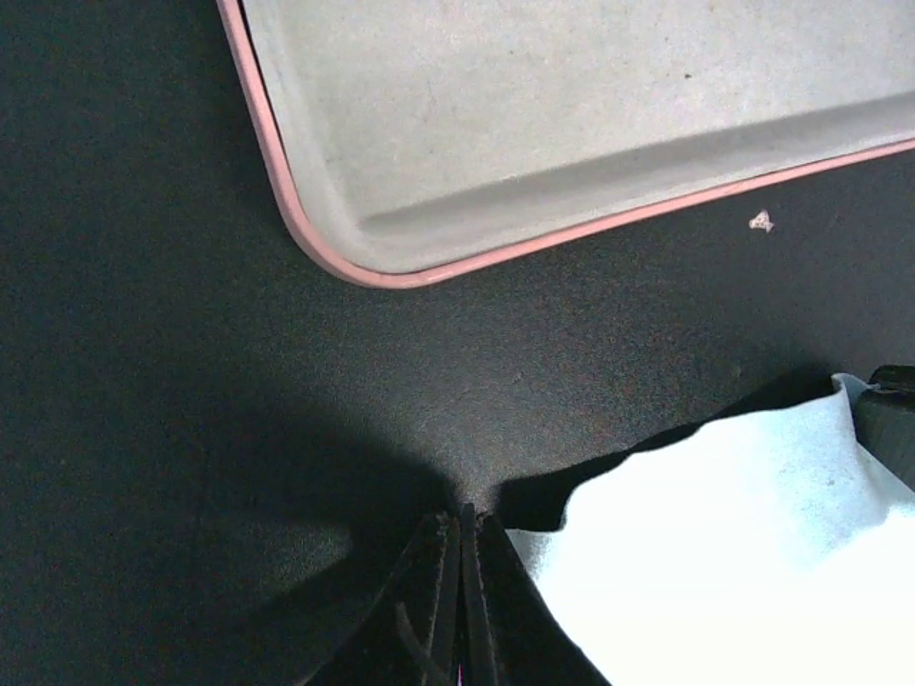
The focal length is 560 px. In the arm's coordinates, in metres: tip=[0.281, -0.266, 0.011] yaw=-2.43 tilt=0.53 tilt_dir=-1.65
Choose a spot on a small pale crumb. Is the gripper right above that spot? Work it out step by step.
Small pale crumb: at (761, 222)
Going straight down, the gripper lands at: (454, 533)
Error right in the image ~ 0.067 m
Error up in the image ~ 0.057 m
Image right, in the arm's axes = (cos(yaw), sin(yaw)) = (cos(-2.43), sin(-2.43)) = (-0.757, -0.653)
Image up, in the arm's axes = (-sin(yaw), cos(yaw)) = (0.653, -0.757)
Move = error right * image right + error up * image up = 0.067 * (-0.757, -0.653) + 0.057 * (0.653, -0.757) = (-0.013, -0.087) m
Goal = tip + move = (0.281, -0.266) + (-0.013, -0.087) = (0.268, -0.353) m
Length of the move = sqrt((-0.013)**2 + (-0.087)**2) = 0.088 m
Lined up (within 0.02 m)? 0.088 >= 0.02, so no
